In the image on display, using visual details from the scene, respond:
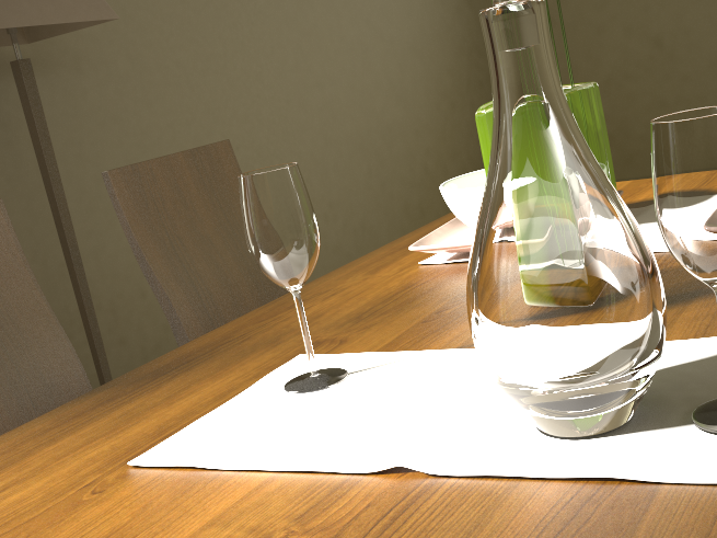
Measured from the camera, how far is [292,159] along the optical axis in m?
5.01

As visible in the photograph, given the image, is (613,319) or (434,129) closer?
(613,319)

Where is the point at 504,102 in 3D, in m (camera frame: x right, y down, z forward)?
(0.11, -0.12, 0.72)

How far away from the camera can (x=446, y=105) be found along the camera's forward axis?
6322 millimetres

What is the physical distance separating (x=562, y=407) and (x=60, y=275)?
3.37 meters

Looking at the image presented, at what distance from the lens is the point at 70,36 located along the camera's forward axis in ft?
12.9

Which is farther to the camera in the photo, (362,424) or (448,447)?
(362,424)

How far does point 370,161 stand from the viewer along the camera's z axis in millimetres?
5574

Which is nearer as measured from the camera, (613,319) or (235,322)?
(613,319)

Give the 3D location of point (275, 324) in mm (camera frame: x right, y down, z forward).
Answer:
(-113, 76, 1348)

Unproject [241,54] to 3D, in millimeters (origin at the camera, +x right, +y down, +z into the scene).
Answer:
(-567, -1042, 4733)

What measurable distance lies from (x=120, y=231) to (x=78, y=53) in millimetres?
735

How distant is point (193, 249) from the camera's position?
1.91 m

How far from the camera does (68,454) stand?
1.01 m

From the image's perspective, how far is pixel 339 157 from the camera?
5.34 meters

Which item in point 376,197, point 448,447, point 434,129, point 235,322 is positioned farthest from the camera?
point 434,129

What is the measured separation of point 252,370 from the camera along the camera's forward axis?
1152mm

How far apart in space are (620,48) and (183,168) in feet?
16.8

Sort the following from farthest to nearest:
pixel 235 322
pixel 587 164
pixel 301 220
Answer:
pixel 235 322 > pixel 301 220 > pixel 587 164

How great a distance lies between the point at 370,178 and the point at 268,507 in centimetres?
485

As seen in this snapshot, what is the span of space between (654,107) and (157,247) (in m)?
5.26

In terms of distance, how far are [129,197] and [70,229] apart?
1745mm

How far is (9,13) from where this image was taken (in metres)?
3.07
